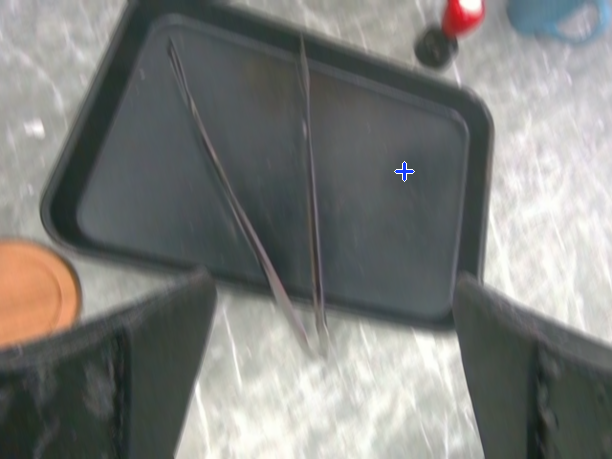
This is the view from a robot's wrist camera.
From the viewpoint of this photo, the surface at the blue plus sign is 39.1 cm away.
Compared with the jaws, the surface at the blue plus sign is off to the right.
